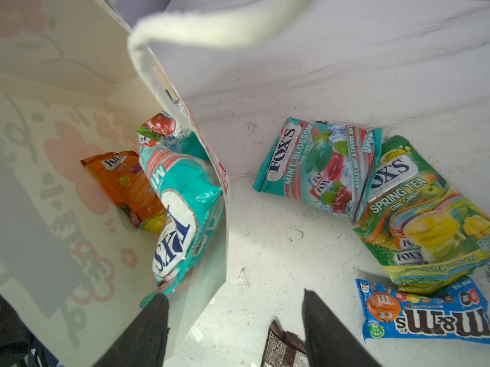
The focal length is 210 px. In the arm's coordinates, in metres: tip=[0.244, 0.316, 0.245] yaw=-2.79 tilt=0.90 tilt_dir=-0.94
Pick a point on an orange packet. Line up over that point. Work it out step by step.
Orange packet: pixel (115, 169)
Going straight down, the gripper lands at: (284, 282)
Offset right in the picture ≈ -0.156 m
Offset up in the picture ≈ 0.115 m
Picture right, in the arm's axes = (cos(yaw), sin(yaw)) = (cos(-2.79), sin(-2.79)) = (-0.939, -0.344)
Picture up, in the arm's axes = (-sin(yaw), cos(yaw)) = (0.344, -0.939)
Move = offset right · picture right + offset up · picture up = -0.156 · (-0.939, -0.344) + 0.115 · (0.344, -0.939) = (0.186, -0.054) m
Target = tip + move = (0.244, 0.316) + (0.186, -0.054) = (0.430, 0.262) m
Distance to move = √(0.186² + (-0.054)²) = 0.194 m
Already lined up (within 0.02 m)? 0.194 ≥ 0.02, so no
